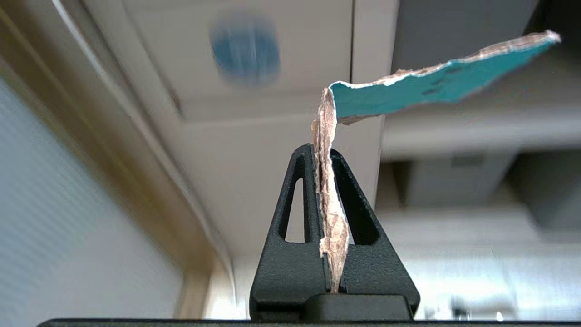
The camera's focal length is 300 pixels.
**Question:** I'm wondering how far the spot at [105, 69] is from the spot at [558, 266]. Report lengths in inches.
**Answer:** 46.9

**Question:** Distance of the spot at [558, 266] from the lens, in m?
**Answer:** 0.832

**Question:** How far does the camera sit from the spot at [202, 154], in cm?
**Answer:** 59.2

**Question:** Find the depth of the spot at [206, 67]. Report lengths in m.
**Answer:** 0.467

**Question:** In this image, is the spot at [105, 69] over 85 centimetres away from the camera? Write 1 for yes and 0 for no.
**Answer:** 0

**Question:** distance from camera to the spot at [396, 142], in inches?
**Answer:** 24.5

